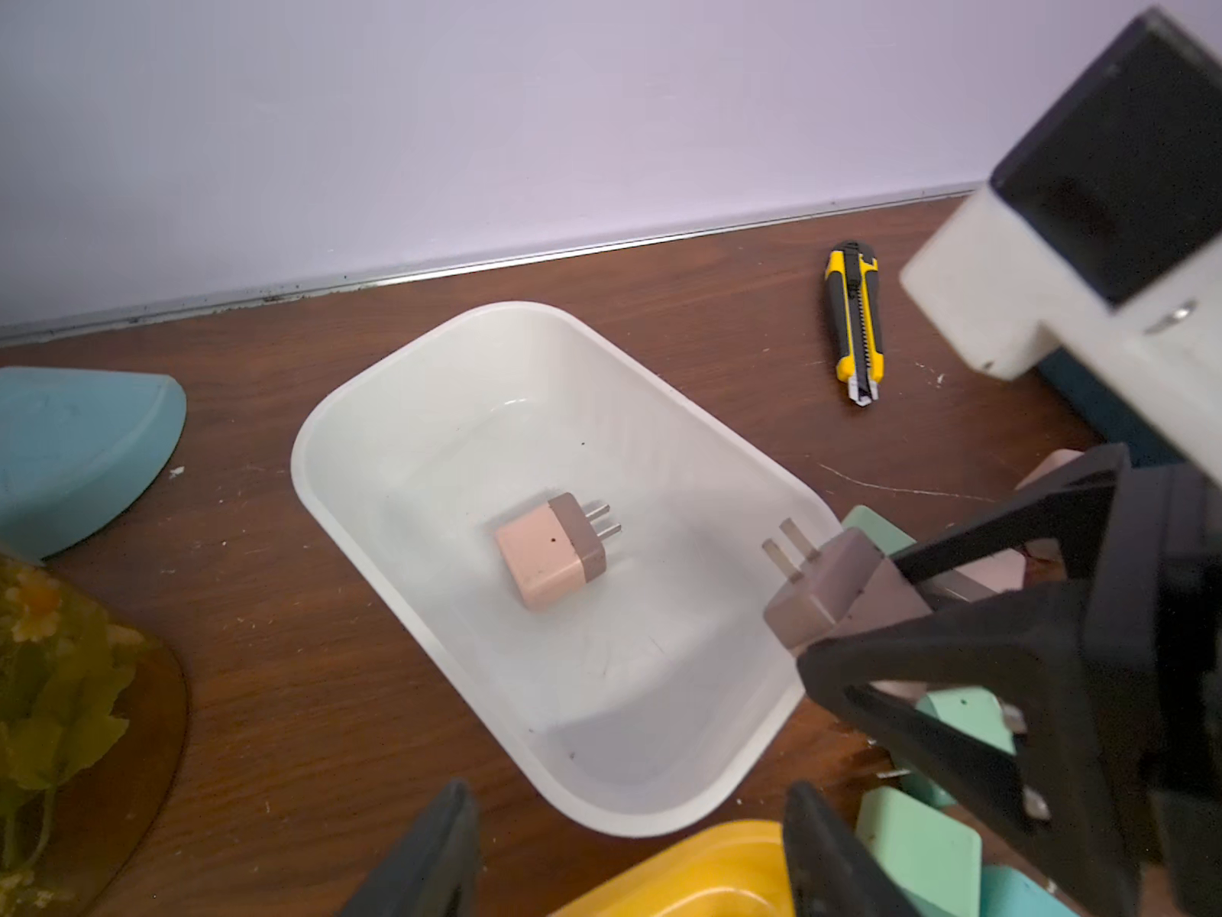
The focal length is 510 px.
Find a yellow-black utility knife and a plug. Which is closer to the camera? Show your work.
Yellow-black utility knife: at (852, 272), depth ≈ 39.2 cm
Plug: at (552, 549), depth ≈ 25.7 cm
Comparison: 25.7 < 39.2
Closer to the camera: plug
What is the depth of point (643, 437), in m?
0.294
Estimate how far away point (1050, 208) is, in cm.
8.1
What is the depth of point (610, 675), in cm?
25.0
